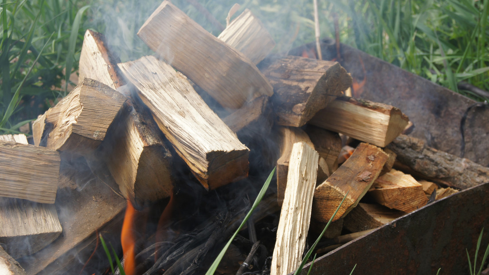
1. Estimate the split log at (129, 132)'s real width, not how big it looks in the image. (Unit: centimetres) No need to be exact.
7cm
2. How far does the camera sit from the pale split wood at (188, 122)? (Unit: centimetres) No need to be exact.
46cm
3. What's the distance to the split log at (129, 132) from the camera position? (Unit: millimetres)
465mm
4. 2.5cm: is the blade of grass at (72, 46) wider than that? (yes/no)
no
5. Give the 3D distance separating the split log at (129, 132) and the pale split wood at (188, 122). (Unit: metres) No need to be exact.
0.07m
